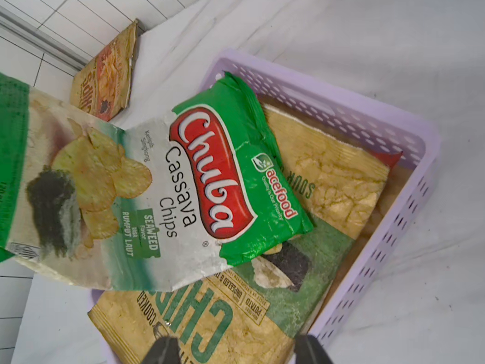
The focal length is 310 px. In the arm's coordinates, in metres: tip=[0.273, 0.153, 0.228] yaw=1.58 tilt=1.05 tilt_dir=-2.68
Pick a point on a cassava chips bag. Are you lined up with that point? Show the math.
Cassava chips bag: pixel (140, 195)
Spot straight below the gripper: (395, 338)
Error right in the picture ≈ -0.168 m
Error up in the picture ≈ 0.109 m
Picture right, in the arm's axes = (cos(yaw), sin(yaw)) = (cos(1.58), sin(1.58)) = (-0.009, 1.000)
Picture up, in the arm's axes = (-sin(yaw), cos(yaw)) = (-1.000, -0.009)
Move = error right · picture right + error up · picture up = -0.168 · (-0.009, 1.000) + 0.109 · (-1.000, -0.009) = (-0.107, -0.169) m
Goal = tip + move = (0.273, 0.153) + (-0.107, -0.169) = (0.166, -0.016) m
Distance to move = √((-0.107)² + (-0.169)²) = 0.200 m
Lined up (within 0.02 m)? 0.200 ≥ 0.02, so no
